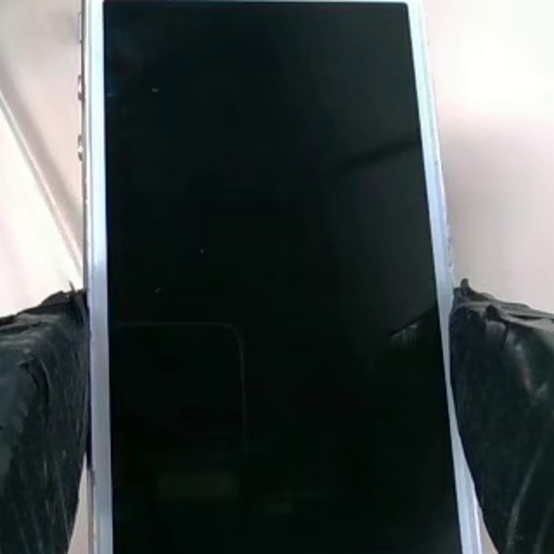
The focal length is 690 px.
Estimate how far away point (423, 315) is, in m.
0.099
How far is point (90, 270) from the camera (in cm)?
9.9
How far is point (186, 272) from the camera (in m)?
0.099
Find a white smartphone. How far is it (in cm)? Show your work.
Pixel: (286, 509)
Edge pixels: (90, 300), (450, 292)
Apparent size = sqrt((450 - 90)^2 + (300 - 292)^2) = 360 px
True size: about 5.3 cm
Depth = focal length * true size / apparent size = 690 * 5.3 / 360 = 10.2 cm
